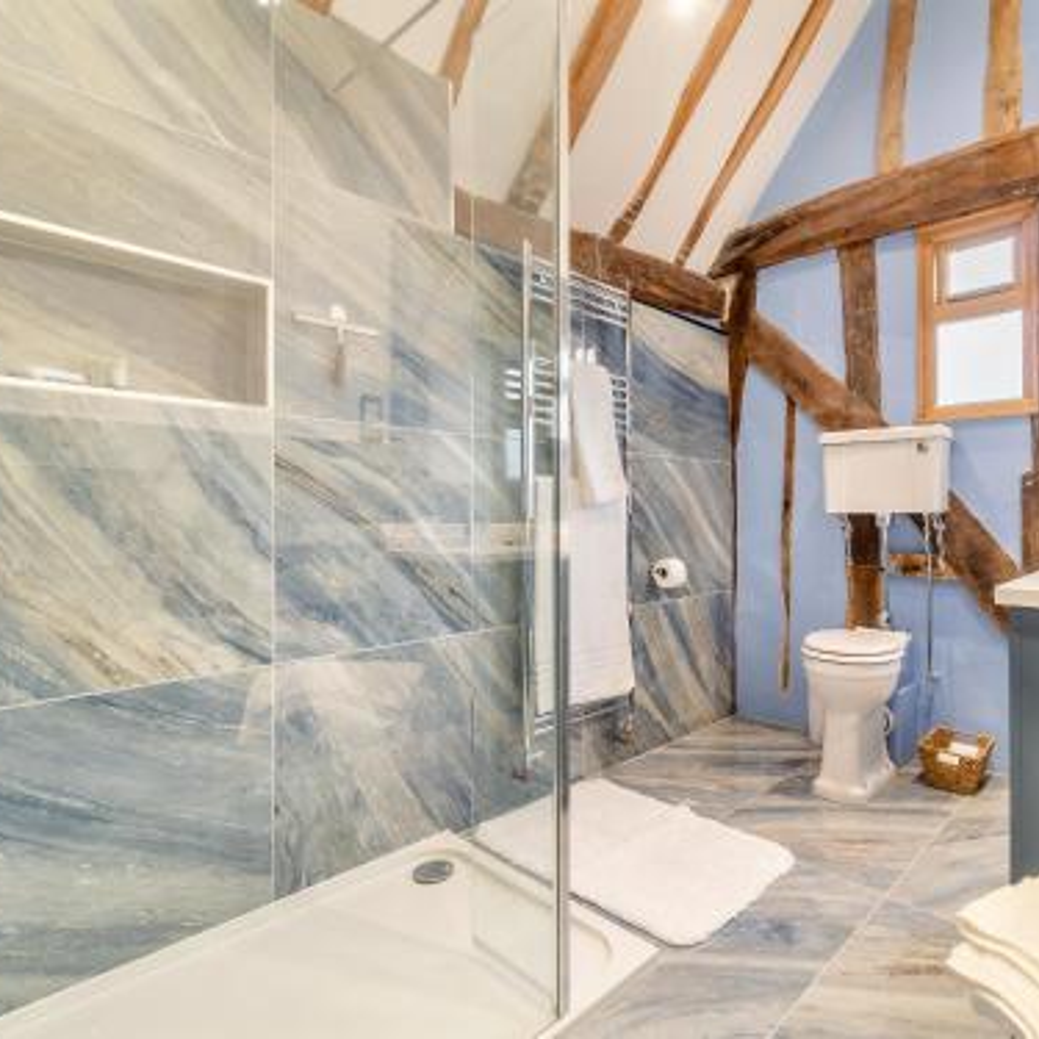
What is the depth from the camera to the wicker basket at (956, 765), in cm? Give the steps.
Opposite edges: (917, 749), (994, 749)
Real size across the view ≈ 27.0 cm
Size in the image = 994 - 917 = 77 px
Focal length ≈ 690 px
Depth = focal length * real size / size in the image = 690 * 27.0 / 77 = 241.9 cm
